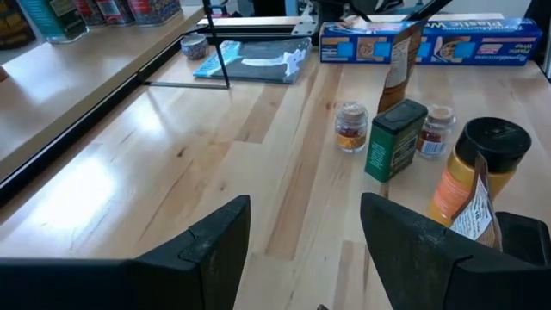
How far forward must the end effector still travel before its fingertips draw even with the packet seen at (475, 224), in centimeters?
The approach-axis offset between the TCP and the packet seen at (475, 224) is 6.9 centimeters.

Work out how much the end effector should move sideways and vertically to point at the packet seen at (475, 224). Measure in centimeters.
Centering the claw on the packet seen at (475, 224) means moving it 12.8 centimeters right and 5.4 centimeters down.

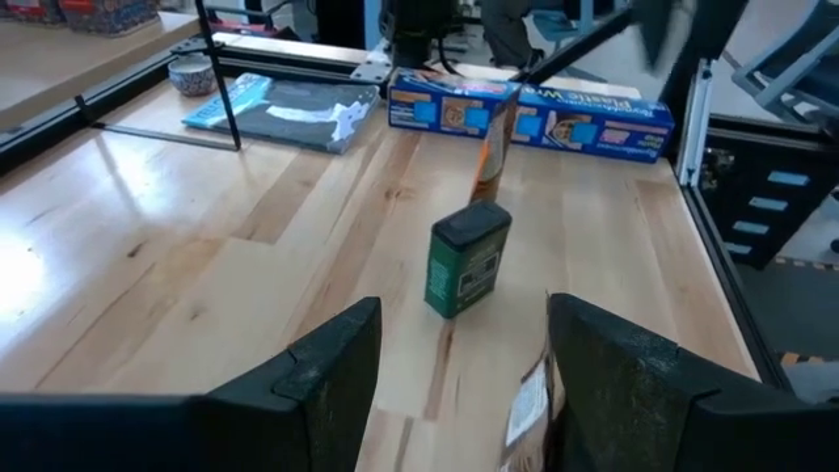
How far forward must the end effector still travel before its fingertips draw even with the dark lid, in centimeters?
The approach-axis offset between the TCP and the dark lid is 19.7 centimeters.

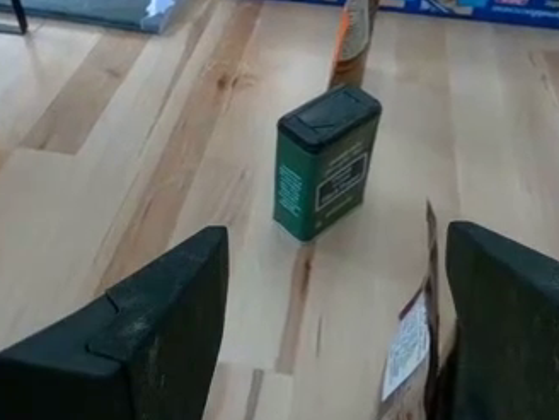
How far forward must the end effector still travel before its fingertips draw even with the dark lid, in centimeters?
The approach-axis offset between the TCP and the dark lid is 19.5 centimeters.

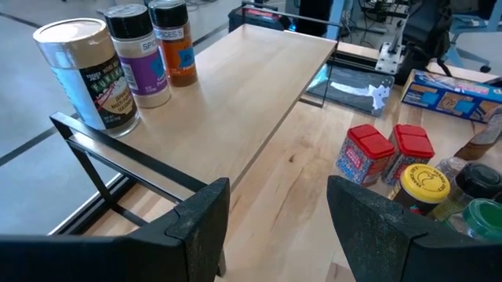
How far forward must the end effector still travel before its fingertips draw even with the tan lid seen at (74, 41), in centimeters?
The approach-axis offset between the TCP and the tan lid seen at (74, 41) is 12.9 centimeters.

